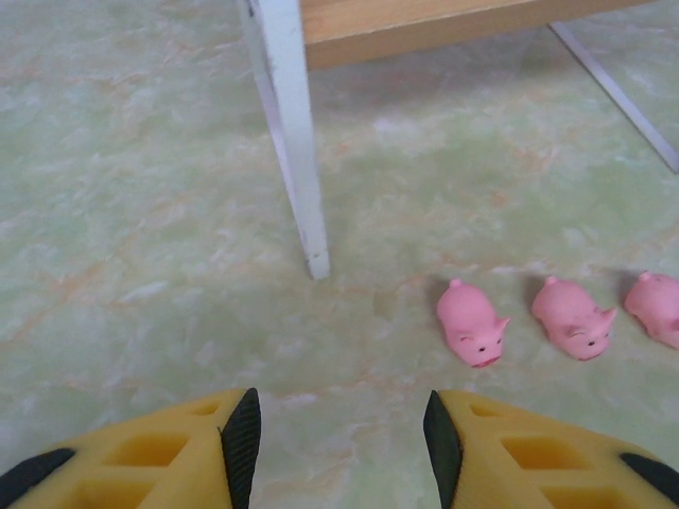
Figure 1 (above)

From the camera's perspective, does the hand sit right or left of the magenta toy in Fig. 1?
Left

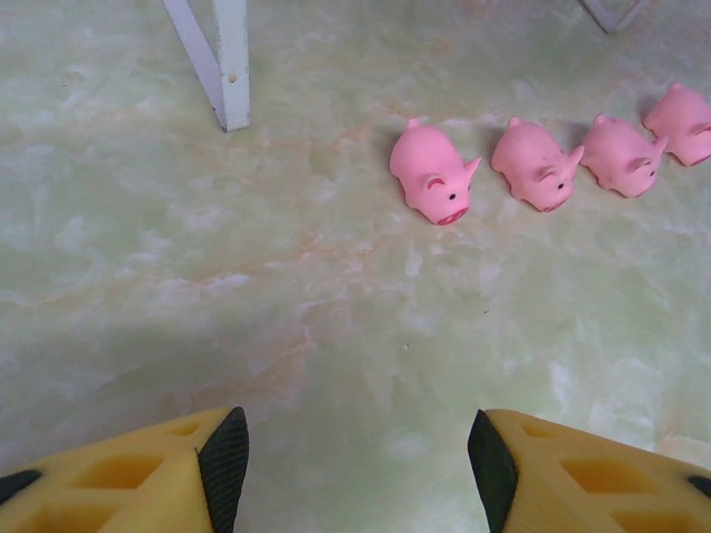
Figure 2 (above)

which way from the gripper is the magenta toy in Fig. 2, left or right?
Right

